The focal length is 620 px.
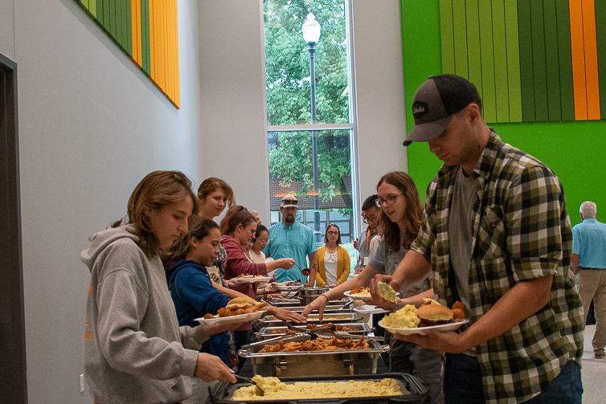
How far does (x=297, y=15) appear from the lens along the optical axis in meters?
9.93

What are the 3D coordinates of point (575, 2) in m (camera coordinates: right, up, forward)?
(4.02, 2.94, 9.35)

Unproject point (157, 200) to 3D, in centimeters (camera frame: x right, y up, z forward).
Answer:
(-41, 0, 176)

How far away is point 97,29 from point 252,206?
5031 millimetres

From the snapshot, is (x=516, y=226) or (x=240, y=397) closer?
(x=516, y=226)

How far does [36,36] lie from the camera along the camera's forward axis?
11.5ft

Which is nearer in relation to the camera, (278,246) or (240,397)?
(240,397)

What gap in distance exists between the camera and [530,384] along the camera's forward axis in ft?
4.81

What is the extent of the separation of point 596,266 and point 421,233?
5.28m

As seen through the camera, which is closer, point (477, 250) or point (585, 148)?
point (477, 250)

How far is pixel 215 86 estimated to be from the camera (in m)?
9.53

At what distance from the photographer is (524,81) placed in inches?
364

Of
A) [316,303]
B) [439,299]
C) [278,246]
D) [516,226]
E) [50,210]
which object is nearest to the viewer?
[516,226]

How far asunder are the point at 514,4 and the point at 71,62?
7298mm

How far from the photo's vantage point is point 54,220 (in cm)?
359

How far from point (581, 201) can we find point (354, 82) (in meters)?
3.79

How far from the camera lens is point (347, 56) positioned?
978cm

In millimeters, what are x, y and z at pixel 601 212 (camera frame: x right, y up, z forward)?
(4388, -157, 9147)

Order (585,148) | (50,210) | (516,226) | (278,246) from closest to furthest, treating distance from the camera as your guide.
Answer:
(516,226)
(50,210)
(278,246)
(585,148)

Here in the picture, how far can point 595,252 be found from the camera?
6388mm

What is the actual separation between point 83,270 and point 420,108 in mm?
3097

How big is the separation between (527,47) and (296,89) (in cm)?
349

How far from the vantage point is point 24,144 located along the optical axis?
326cm
